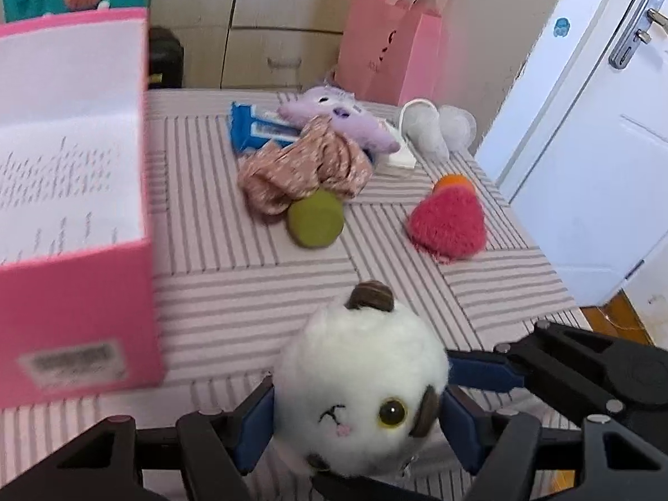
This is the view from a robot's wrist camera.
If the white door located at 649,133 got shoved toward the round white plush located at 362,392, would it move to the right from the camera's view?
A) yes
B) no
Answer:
B)
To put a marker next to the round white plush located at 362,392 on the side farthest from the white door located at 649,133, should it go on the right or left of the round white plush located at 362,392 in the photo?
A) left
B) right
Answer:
A)
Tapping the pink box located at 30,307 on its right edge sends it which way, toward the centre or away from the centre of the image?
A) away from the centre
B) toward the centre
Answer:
A)
